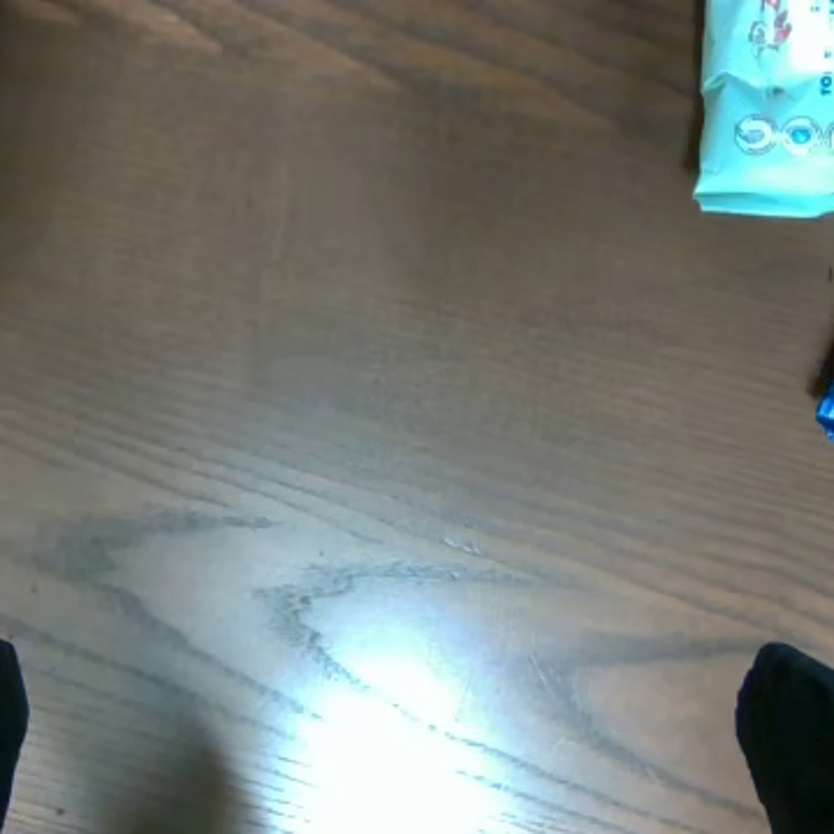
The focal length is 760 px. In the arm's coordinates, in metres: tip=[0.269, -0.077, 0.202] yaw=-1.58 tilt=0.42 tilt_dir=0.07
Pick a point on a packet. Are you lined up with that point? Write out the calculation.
Packet: pixel (811, 66)
Spot straight below the gripper: (391, 482)
Offset right in the image ≈ 0.145 m
Offset up in the image ≈ 0.150 m
Image right, in the arm's axes = (cos(yaw), sin(yaw)) = (cos(-1.58), sin(-1.58)) = (-0.009, -1.000)
Image up, in the arm's axes = (-sin(yaw), cos(yaw)) = (1.000, -0.009)
Move = offset right * image right + offset up * image up = 0.145 * (-0.009, -1.000) + 0.150 * (1.000, -0.009) = (0.149, -0.146) m
Goal = tip + move = (0.269, -0.077) + (0.149, -0.146) = (0.418, -0.223) m
Length of the move = sqrt(0.149^2 + (-0.146)^2) = 0.209 m
Lined up (within 0.02 m)? 0.209 >= 0.02, so no
